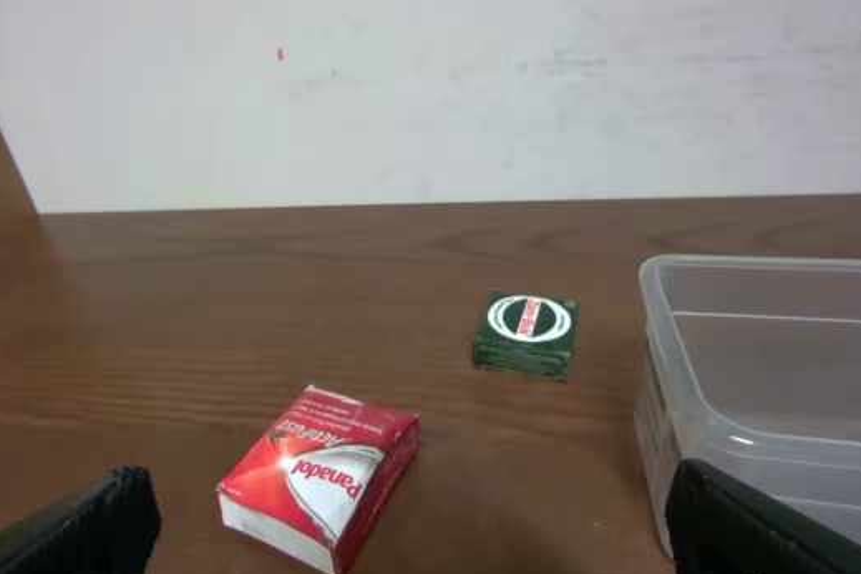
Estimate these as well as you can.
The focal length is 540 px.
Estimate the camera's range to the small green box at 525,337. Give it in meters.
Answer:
Looks like 0.352 meters.
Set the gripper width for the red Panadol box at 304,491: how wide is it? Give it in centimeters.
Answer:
Maybe 7.1 centimeters.
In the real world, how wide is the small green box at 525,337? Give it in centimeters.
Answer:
My estimate is 6.0 centimeters.
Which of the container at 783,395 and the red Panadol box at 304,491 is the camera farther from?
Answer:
That's the container.
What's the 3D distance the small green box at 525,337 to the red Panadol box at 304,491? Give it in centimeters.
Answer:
Approximately 17.4 centimeters.
